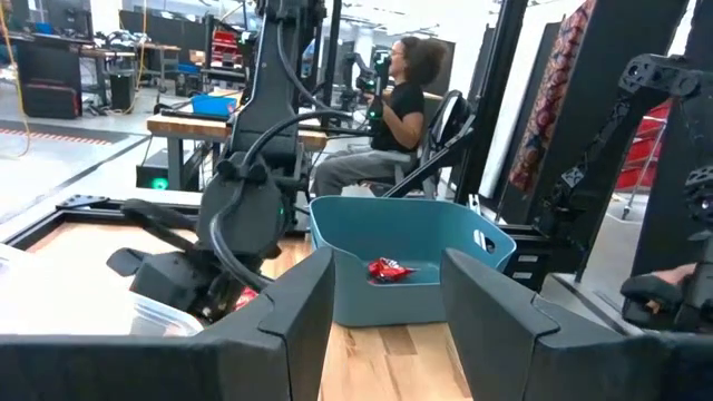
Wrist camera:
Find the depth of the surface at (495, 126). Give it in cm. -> 68 cm.
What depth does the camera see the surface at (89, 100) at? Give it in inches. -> 190 in.
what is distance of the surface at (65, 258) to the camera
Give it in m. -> 0.52 m.
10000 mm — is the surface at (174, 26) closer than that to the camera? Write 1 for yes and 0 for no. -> 1
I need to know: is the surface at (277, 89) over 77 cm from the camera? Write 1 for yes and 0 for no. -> 0
